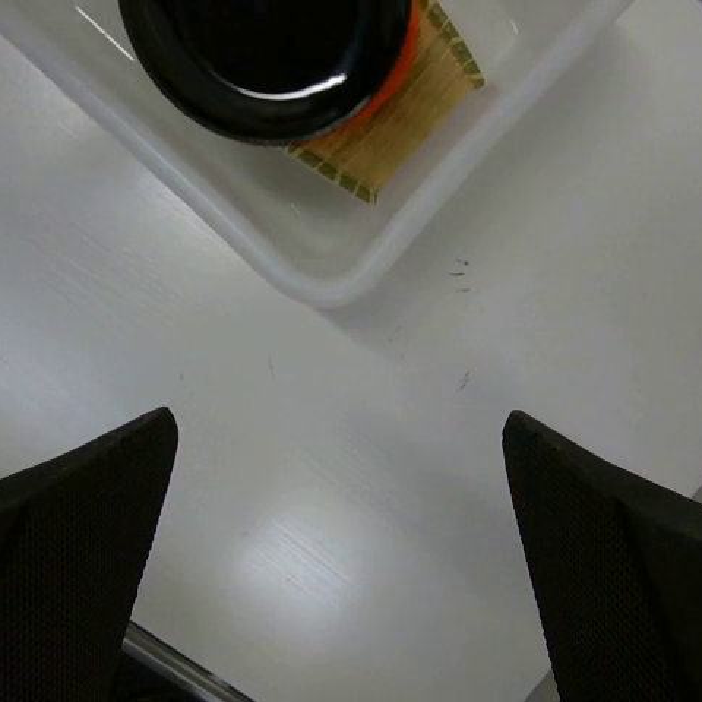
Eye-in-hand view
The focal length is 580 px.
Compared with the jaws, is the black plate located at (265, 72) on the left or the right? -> Left.
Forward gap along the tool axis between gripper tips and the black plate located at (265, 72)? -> 22.5 cm.
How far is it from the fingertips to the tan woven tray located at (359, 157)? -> 32.3 cm.
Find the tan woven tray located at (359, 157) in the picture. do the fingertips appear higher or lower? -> Lower.
